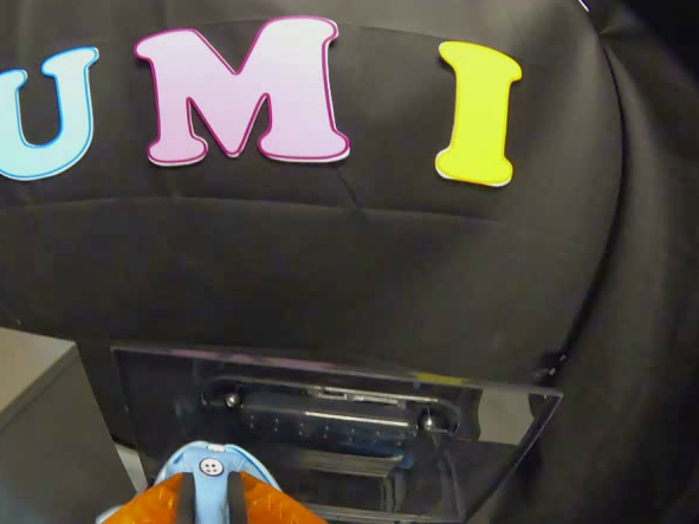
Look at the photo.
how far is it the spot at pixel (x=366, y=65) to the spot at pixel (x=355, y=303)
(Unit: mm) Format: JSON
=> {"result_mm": 483}
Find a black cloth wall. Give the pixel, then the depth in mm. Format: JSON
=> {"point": [276, 253], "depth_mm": 681}
